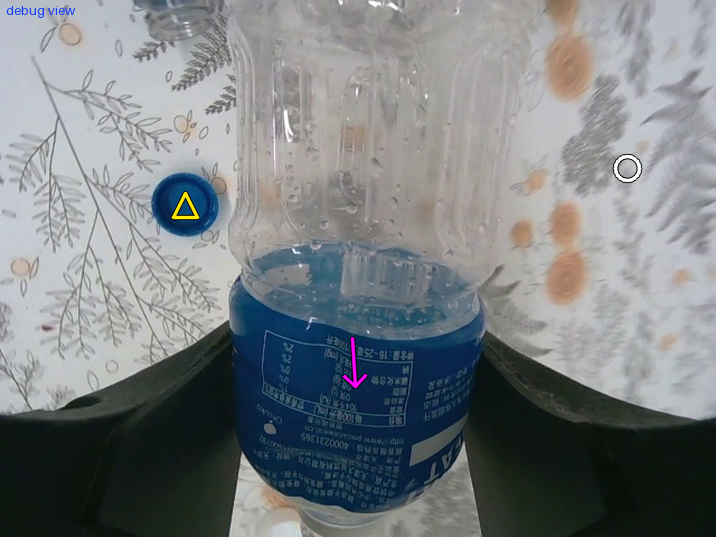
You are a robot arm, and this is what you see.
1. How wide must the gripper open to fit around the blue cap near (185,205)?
3.1 centimetres
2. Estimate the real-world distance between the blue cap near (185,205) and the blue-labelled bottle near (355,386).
16.4 centimetres
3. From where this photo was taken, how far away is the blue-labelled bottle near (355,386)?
9.2 centimetres
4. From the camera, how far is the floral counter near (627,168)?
33.1 centimetres
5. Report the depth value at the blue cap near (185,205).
21.9 centimetres
